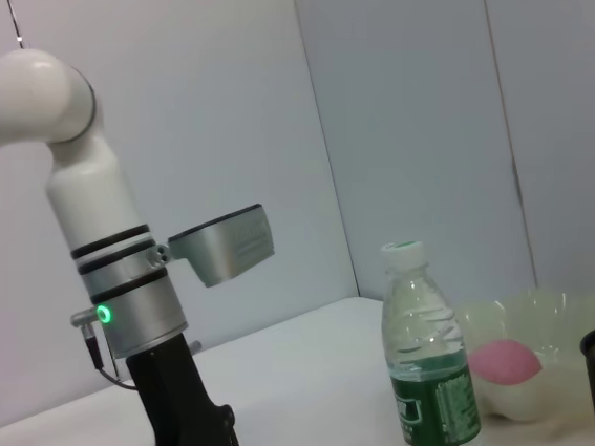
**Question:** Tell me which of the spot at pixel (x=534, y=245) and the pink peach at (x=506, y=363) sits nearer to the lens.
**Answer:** The pink peach at (x=506, y=363)

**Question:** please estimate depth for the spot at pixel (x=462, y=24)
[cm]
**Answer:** Approx. 69cm

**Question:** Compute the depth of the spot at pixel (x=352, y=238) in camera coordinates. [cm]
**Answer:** Approx. 104cm

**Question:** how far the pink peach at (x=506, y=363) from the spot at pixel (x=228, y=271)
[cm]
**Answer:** Approx. 25cm

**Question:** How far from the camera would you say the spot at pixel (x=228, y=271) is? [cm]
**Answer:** Approx. 45cm

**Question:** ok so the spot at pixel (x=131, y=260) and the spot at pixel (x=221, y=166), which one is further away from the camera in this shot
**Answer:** The spot at pixel (x=221, y=166)

